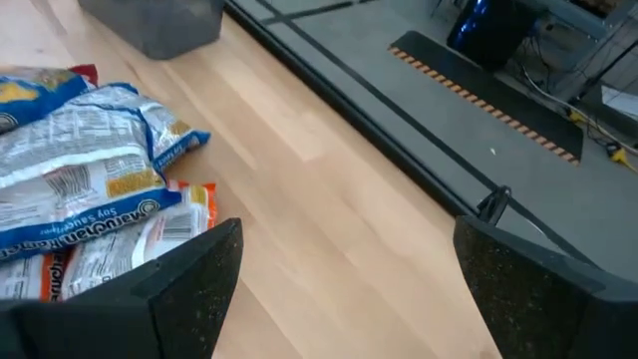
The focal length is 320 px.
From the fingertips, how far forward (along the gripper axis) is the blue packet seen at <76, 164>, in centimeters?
12.5 cm
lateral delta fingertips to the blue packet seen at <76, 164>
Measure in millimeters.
Left: 187 mm
